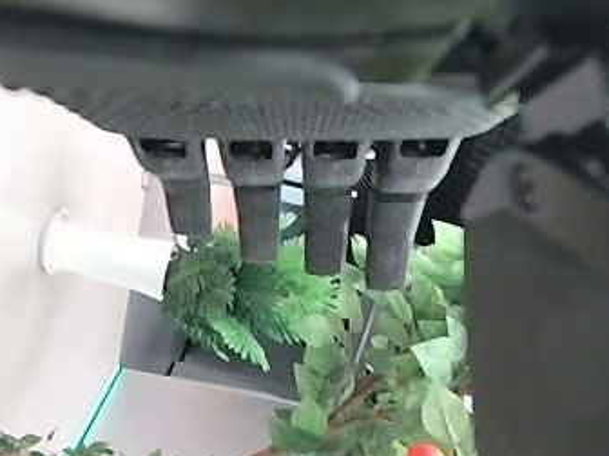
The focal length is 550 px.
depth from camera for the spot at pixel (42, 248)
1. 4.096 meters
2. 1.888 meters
2
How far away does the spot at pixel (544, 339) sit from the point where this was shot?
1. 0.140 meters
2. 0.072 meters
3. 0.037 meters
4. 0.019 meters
2
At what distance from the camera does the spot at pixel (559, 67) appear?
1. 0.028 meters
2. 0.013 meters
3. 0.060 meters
3
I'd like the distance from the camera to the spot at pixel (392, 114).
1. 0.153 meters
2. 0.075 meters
2
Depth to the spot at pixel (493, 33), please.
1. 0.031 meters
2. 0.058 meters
2
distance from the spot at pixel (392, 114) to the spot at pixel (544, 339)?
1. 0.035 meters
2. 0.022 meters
1
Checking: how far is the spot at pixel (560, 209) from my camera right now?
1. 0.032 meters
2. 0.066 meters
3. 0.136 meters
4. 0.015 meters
2
